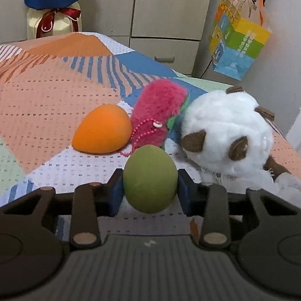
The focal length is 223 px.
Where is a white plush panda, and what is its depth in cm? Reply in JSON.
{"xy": [227, 129], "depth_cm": 15.6}
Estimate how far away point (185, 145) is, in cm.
17.2
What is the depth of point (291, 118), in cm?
51.8
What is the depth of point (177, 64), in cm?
106.2
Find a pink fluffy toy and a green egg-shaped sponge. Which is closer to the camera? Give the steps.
Pink fluffy toy: at (161, 108), depth ≈ 18.1 cm
Green egg-shaped sponge: at (151, 178), depth ≈ 12.5 cm
Comparison: 12.5 < 18.1
Closer to the camera: green egg-shaped sponge
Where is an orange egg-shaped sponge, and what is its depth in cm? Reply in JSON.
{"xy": [103, 129], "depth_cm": 17.6}
